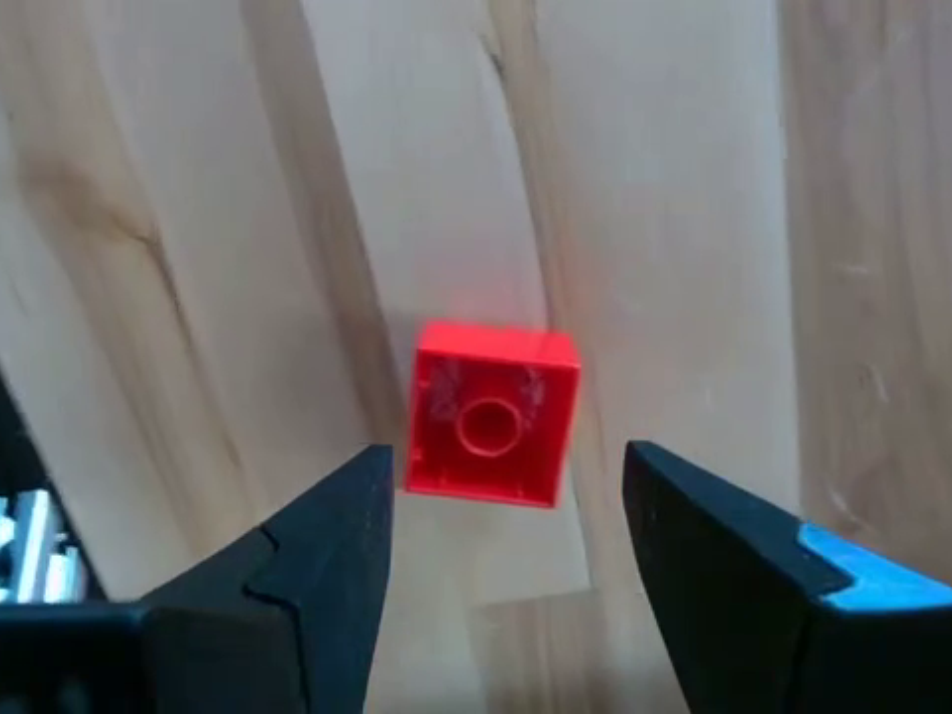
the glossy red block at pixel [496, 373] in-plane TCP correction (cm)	0.2 to the left, then 0.9 up
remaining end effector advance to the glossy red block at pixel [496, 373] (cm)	1.9
